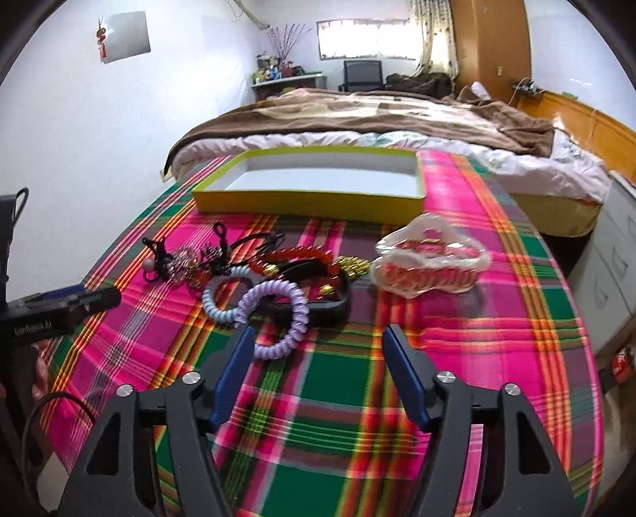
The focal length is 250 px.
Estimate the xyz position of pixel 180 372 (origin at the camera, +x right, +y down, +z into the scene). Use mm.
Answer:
(-95, 74, 141)

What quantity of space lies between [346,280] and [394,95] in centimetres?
202.2

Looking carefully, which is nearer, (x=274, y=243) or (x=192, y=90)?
(x=274, y=243)

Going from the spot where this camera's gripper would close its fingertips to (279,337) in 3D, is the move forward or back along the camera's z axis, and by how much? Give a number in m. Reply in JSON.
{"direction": "forward", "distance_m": 0.029}

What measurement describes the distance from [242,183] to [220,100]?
2.07 meters

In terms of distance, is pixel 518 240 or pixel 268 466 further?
pixel 518 240

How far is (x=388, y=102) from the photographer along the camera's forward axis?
3.672ft

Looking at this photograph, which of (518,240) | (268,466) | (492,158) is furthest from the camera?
(492,158)

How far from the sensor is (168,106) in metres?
1.20

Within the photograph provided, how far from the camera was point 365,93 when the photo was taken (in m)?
1.51

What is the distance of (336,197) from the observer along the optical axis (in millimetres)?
227

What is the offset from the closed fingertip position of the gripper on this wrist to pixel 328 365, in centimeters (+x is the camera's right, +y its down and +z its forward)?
(0.6, 2.3, 1.1)

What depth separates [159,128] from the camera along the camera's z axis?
47.16 inches

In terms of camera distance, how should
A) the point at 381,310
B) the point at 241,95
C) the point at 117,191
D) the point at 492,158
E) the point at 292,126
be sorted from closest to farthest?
1. the point at 381,310
2. the point at 492,158
3. the point at 292,126
4. the point at 117,191
5. the point at 241,95

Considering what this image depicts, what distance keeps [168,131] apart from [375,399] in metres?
1.88

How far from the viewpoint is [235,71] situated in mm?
1749

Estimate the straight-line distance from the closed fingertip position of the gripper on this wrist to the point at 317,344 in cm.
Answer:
2.6

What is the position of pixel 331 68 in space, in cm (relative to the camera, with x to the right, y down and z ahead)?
(17.7, -226.7, 211.3)

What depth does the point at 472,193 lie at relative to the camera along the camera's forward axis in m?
0.27

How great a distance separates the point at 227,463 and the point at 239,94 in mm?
2691

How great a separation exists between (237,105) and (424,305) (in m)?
2.56

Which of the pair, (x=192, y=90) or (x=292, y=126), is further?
(x=192, y=90)

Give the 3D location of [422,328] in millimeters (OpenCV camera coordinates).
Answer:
(71, 41, 149)

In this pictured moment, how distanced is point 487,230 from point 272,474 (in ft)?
0.92

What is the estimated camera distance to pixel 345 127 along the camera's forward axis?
71.5cm

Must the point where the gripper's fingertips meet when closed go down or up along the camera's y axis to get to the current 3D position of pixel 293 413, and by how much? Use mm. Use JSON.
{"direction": "down", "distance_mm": 46}

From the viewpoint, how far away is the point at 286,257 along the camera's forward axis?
202 millimetres
